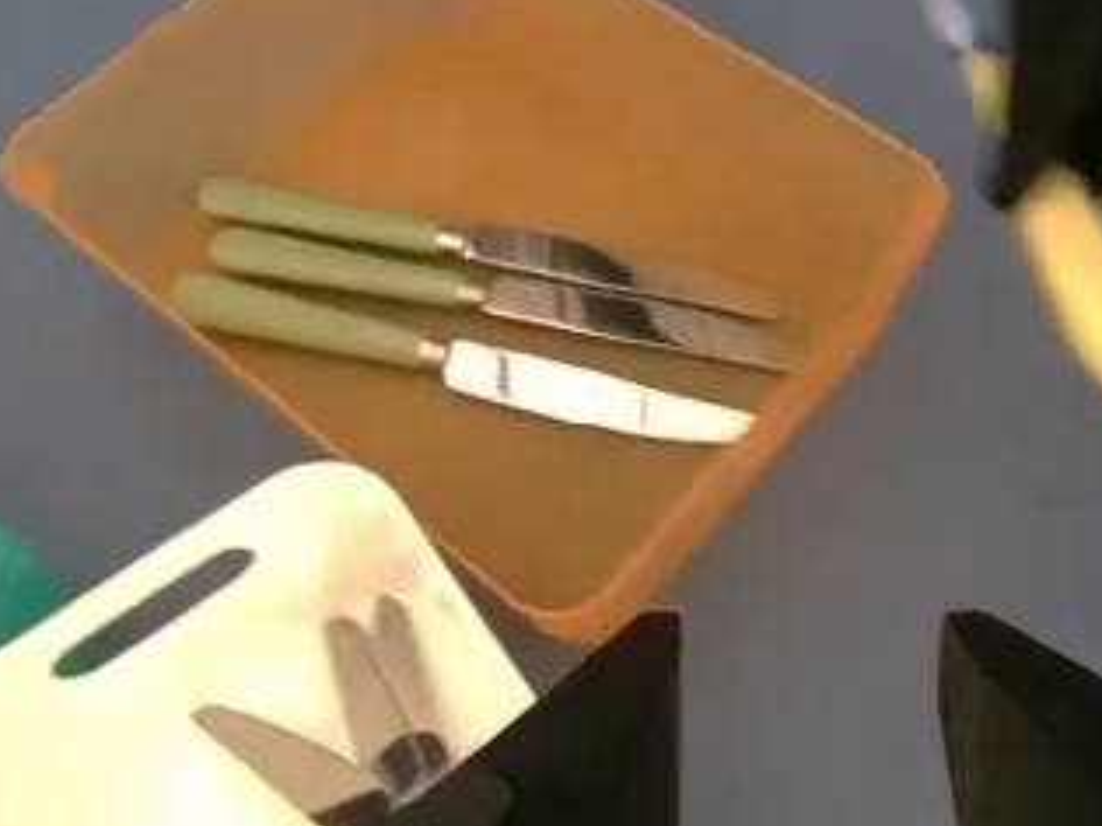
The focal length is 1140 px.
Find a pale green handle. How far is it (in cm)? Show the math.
Location: (239, 201)
Endpoints: (202, 194), (440, 236)
Apparent size = √((440 - 202)² + (236 - 194)²) = 242 px
Actual size ≈ 8.9 cm
Depth = focal length · actual size / apparent size = 1140 · 8.9 / 242 = 41.9 cm
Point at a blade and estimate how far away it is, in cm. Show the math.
Location: (533, 253)
Endpoints: (465, 240), (764, 300)
Apparent size = √((764 - 465)² + (300 - 240)²) = 305 px
Actual size ≈ 11.1 cm
Depth = focal length · actual size / apparent size = 1140 · 11.1 / 305 = 41.5 cm
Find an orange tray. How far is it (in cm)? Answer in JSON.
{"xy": [425, 68], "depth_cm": 45.4}
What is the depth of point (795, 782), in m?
0.343
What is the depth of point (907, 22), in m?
0.463
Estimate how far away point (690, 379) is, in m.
0.396
